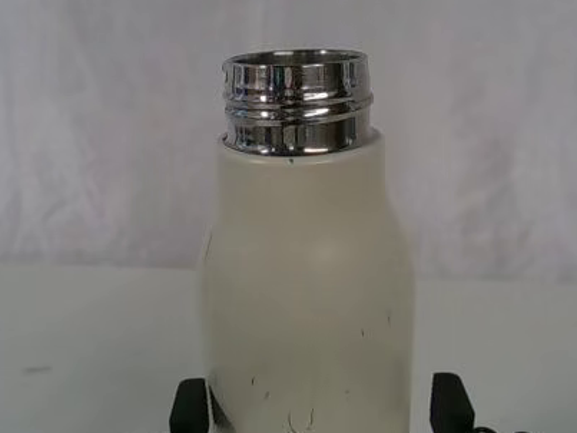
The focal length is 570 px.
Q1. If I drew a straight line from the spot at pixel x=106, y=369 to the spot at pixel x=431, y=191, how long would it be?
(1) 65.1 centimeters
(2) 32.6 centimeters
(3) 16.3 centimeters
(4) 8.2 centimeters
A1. (2) 32.6 centimeters

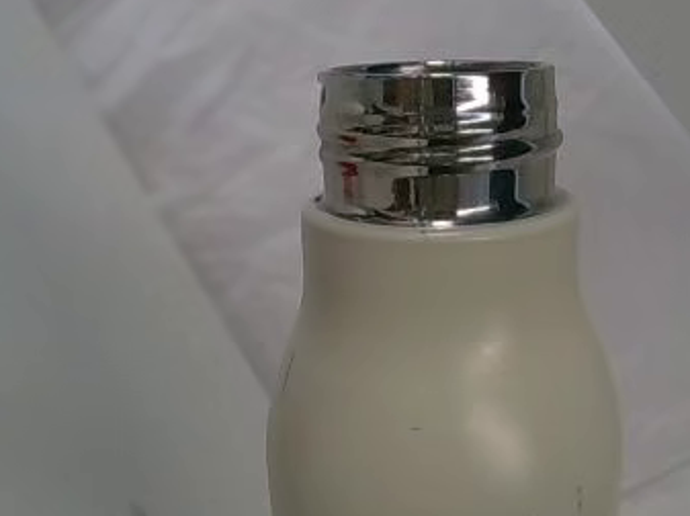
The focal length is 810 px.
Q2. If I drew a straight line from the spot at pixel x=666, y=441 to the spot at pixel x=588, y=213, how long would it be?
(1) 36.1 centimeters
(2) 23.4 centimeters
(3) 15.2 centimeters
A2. (3) 15.2 centimeters

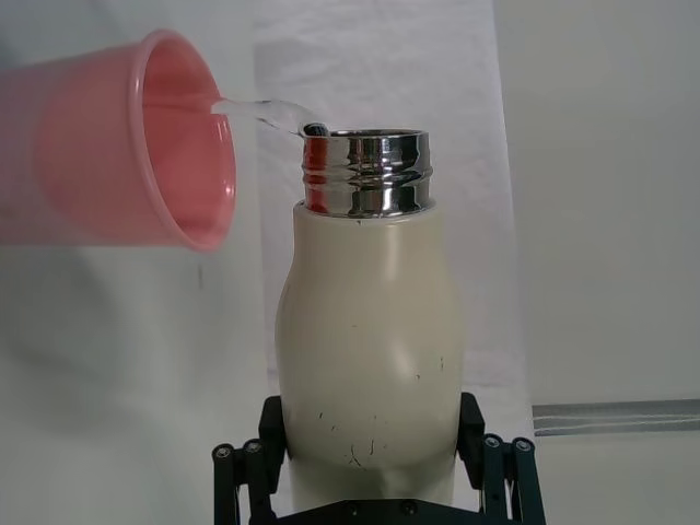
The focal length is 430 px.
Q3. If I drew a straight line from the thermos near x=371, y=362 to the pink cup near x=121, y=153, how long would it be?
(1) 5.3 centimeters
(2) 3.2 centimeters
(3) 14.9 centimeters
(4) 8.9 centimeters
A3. (4) 8.9 centimeters

